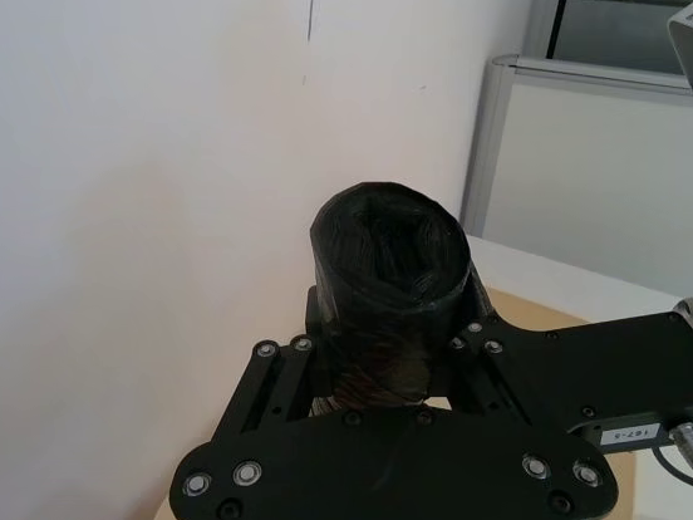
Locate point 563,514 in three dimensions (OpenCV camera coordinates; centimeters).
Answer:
(4.8, 5.6, 10.6)

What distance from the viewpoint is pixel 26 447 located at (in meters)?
0.222

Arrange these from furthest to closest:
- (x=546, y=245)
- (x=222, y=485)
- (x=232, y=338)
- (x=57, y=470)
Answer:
(x=546, y=245) > (x=232, y=338) > (x=57, y=470) > (x=222, y=485)

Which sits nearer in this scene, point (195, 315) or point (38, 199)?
point (38, 199)

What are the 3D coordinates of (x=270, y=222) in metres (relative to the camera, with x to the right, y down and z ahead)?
(-0.051, -0.025, 0.337)

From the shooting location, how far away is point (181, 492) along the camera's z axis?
4.60 inches

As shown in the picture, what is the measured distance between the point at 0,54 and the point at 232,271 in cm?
17.8

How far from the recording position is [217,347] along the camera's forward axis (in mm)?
335

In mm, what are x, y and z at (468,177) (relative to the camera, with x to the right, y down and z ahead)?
(193, -129, 772)

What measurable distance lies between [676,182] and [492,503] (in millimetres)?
695

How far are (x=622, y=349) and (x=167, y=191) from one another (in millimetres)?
211

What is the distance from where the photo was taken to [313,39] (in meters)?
0.310

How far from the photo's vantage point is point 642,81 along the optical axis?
1.976ft

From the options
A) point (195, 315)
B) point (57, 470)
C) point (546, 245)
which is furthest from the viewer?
point (546, 245)

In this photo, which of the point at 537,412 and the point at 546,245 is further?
the point at 546,245

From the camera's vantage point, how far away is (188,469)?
0.122 meters

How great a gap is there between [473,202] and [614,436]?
657mm

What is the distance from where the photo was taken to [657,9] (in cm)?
72.3

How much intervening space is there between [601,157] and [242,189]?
56.7cm

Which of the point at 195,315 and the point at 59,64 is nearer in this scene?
the point at 59,64

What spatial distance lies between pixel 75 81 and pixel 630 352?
0.226 meters

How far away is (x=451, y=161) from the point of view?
0.673 meters

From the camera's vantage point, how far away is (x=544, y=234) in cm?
76.4
